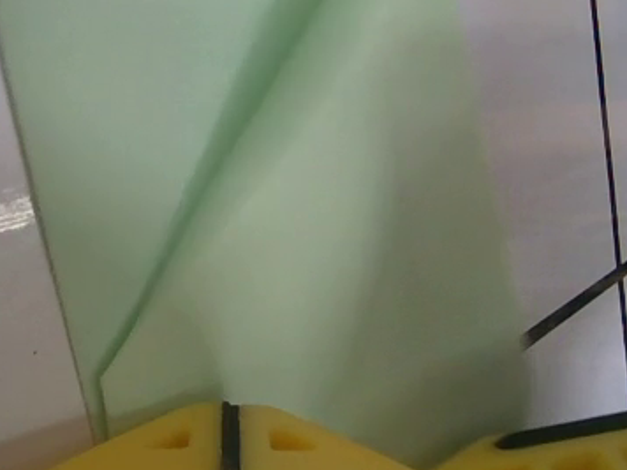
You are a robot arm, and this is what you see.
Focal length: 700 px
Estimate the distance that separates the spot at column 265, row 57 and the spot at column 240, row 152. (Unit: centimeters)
about 1.6 cm
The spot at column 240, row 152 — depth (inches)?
about 4.0 in
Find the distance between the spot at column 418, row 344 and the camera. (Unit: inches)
about 5.4 in
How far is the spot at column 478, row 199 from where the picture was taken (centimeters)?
about 15.3 cm
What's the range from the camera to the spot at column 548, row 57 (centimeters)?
about 17.7 cm
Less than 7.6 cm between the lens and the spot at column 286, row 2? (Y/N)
N
